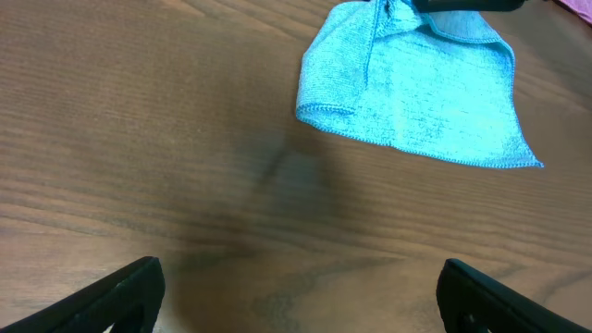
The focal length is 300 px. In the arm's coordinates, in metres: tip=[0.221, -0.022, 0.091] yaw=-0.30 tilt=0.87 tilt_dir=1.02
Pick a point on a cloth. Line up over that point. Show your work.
Cloth: at (408, 72)
Spot straight below the gripper: (248, 278)
Offset right in the picture ≈ 0.138 m
Offset up in the picture ≈ 0.185 m
Picture right, in the arm's axes = (cos(yaw), sin(yaw)) = (cos(-0.30), sin(-0.30)) = (0.955, -0.296)
Picture up, in the arm's axes = (-sin(yaw), cos(yaw)) = (0.296, 0.955)
Move = offset right × picture right + offset up × picture up = 0.138 × (0.955, -0.296) + 0.185 × (0.296, 0.955) = (0.187, 0.136) m
Target = tip + move = (0.221, -0.022) + (0.187, 0.136) = (0.408, 0.114) m
Distance to move = √(0.187² + 0.136²) = 0.231 m
Already lined up (within 0.02 m)? 0.231 ≥ 0.02, so no
